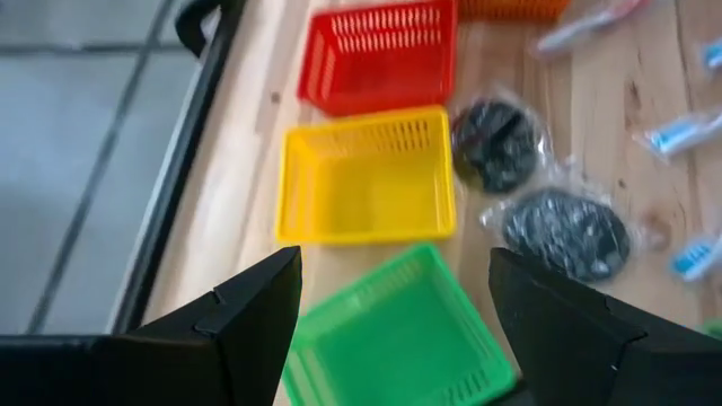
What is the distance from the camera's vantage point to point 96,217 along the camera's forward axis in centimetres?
157.6

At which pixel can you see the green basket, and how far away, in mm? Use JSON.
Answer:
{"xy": [394, 327], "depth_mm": 321}

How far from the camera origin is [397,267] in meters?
0.293

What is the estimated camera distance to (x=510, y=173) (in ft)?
1.076

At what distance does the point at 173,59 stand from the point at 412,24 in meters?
1.784

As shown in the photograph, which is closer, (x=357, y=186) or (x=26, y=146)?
(x=357, y=186)

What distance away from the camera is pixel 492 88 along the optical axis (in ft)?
1.219

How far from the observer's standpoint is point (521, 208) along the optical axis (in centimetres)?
32.0

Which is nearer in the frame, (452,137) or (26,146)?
(452,137)

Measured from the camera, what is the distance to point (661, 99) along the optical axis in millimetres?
326

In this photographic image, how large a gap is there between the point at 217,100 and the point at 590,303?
0.475m

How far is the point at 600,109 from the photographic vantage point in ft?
1.104

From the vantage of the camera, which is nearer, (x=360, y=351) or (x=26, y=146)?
(x=360, y=351)

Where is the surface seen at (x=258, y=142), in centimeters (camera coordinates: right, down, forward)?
(-12.1, -7.5, 42.2)

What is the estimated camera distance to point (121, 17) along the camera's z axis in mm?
2005

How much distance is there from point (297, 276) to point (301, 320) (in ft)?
0.676

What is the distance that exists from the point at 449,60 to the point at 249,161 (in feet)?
0.784

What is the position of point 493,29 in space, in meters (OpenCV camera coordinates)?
(0.141, -0.192, 0.394)
